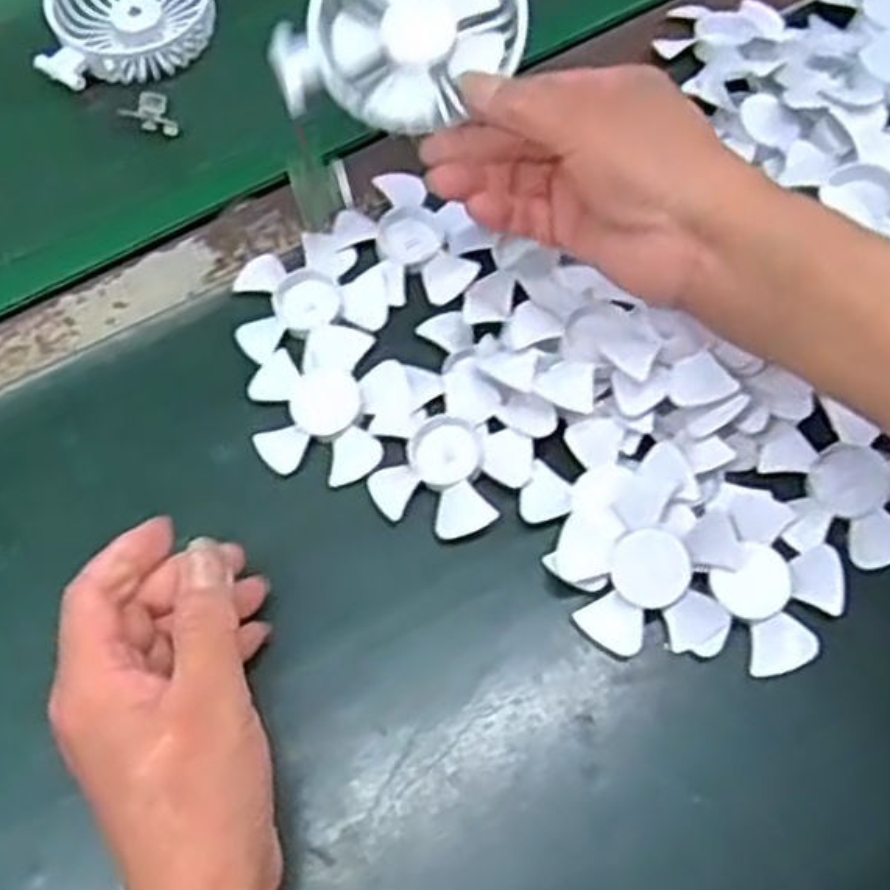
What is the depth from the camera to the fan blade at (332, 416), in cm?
47.7
